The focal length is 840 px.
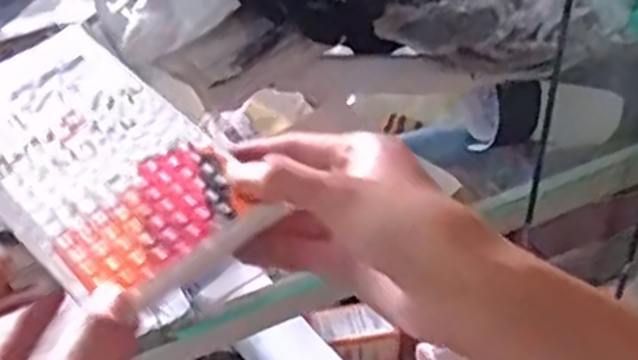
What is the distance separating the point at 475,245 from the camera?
0.296m

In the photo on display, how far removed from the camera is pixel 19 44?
0.517 metres

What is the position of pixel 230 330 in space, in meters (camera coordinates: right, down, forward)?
(-0.043, 0.074, 0.411)

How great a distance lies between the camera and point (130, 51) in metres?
0.515

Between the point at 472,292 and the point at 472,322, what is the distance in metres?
0.012

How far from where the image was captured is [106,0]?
1.768 feet

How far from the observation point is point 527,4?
475 mm

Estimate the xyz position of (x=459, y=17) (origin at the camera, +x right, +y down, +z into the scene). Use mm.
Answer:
(80, -92, 482)

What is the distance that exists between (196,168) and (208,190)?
1.4 centimetres

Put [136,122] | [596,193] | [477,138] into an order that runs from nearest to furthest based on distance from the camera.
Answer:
1. [136,122]
2. [596,193]
3. [477,138]

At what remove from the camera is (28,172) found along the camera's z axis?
360mm

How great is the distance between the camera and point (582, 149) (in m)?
0.661

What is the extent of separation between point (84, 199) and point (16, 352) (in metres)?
0.066

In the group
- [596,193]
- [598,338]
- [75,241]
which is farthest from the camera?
[596,193]

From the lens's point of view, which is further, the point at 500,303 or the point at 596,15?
the point at 596,15

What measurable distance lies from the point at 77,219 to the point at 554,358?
192 mm

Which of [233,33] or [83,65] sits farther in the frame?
[233,33]

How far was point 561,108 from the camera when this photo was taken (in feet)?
2.130

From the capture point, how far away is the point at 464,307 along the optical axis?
0.299 metres

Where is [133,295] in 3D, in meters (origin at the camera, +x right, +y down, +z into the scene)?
(-0.070, 0.043, 0.314)

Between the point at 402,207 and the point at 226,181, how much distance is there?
0.077m

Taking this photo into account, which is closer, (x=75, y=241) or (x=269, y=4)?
(x=75, y=241)

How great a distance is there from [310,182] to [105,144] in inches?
4.08
